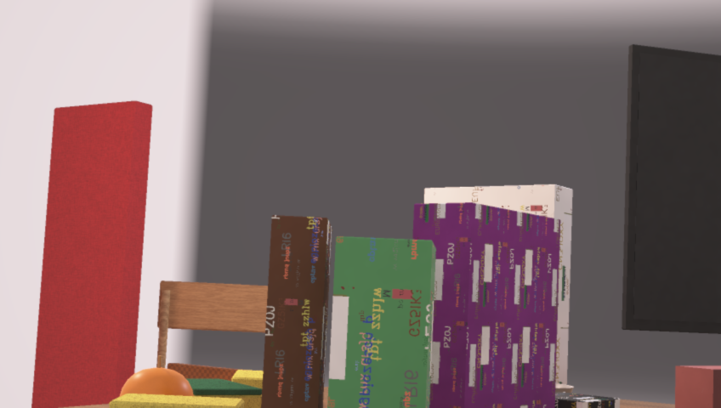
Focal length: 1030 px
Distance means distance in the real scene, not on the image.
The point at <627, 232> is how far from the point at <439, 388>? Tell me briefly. roughly 37.2 cm
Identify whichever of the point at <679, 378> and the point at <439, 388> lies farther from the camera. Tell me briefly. I'd go with the point at <679, 378>.
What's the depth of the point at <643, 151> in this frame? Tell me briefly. Maybe 112.4 cm.
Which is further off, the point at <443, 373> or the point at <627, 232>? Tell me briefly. It's the point at <627, 232>.
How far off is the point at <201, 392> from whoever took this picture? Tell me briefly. It's 95.2 cm away.
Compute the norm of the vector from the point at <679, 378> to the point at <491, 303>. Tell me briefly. Just about 54.3 cm.
